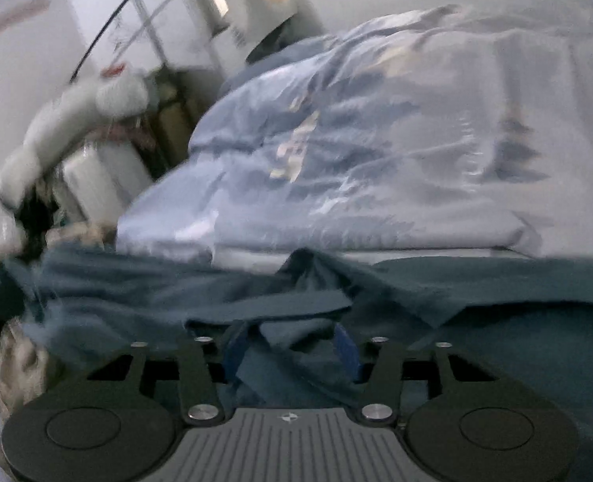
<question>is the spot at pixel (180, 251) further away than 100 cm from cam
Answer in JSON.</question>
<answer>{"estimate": false}</answer>
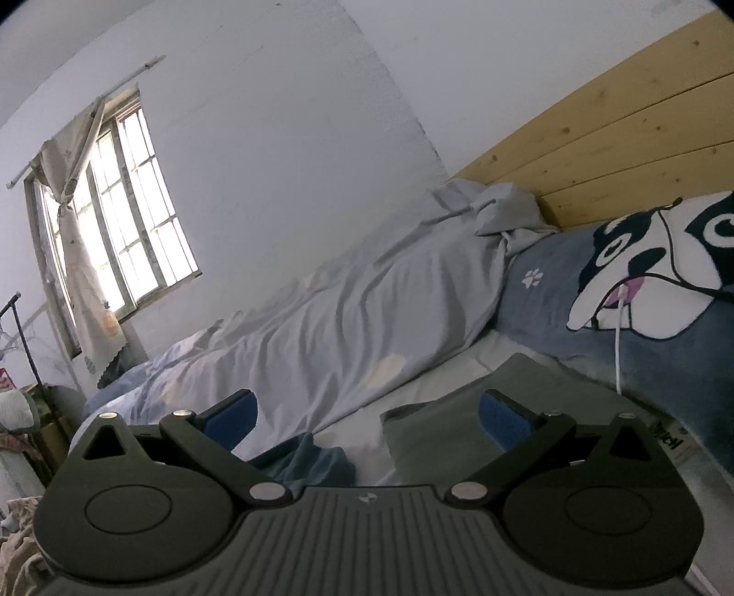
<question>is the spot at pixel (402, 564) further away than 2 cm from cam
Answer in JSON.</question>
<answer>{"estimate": true}</answer>
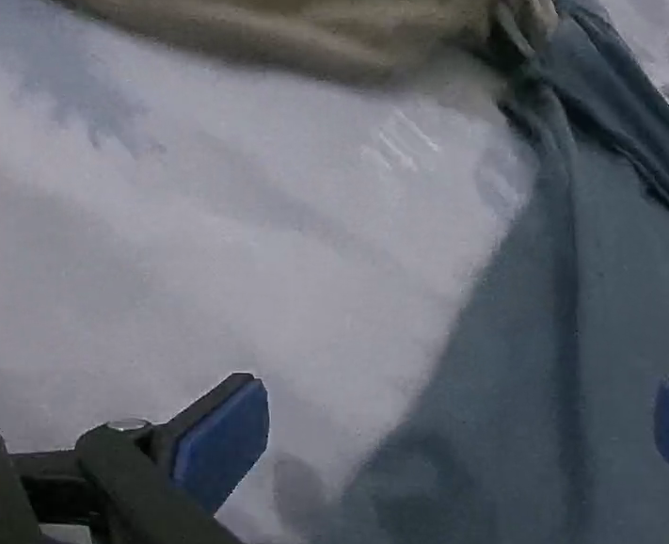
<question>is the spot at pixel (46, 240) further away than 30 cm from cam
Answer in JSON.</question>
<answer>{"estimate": false}</answer>
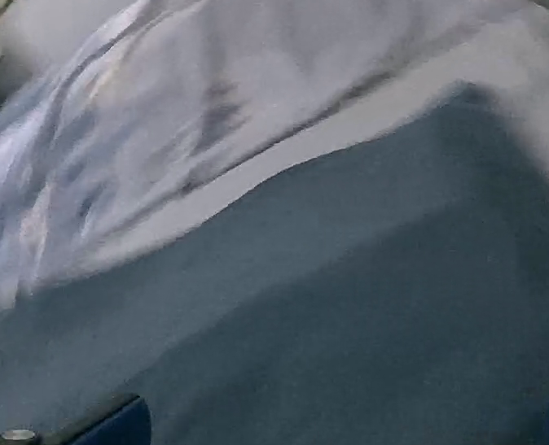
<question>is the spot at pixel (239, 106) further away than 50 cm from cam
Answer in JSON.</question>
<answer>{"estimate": true}</answer>
